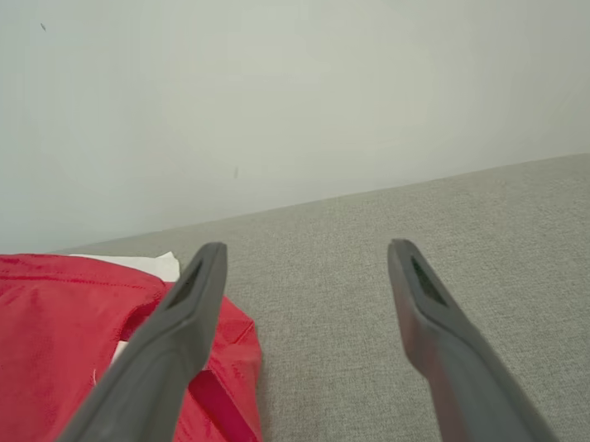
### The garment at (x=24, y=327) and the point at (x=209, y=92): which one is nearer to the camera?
the garment at (x=24, y=327)

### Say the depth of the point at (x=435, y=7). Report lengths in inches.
approx. 19.6 inches

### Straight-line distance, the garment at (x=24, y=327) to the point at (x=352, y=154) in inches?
approx. 17.6 inches

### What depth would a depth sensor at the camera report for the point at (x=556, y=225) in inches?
approx. 11.8 inches

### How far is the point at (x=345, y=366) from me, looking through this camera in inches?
approx. 8.8 inches

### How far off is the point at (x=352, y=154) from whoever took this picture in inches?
approx. 22.9 inches

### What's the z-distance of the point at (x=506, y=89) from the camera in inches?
approx. 20.8 inches

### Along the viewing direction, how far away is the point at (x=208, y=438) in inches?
approx. 7.2 inches

